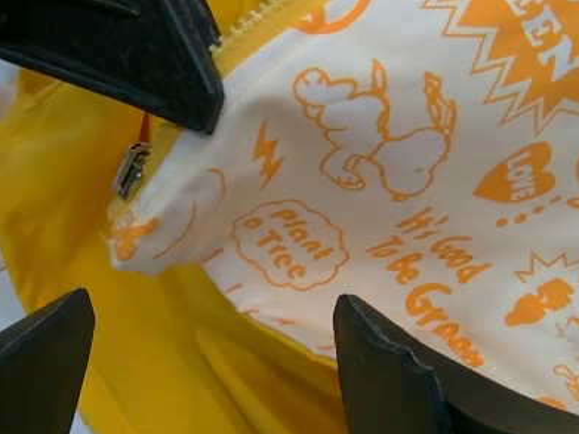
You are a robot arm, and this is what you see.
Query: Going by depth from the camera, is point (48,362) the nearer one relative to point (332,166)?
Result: yes
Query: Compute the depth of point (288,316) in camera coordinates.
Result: 18.4 cm
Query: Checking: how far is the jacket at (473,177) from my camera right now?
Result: 18.2 cm
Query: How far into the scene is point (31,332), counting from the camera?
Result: 10.7 cm
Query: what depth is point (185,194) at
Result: 16.3 cm
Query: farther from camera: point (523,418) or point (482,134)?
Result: point (482,134)
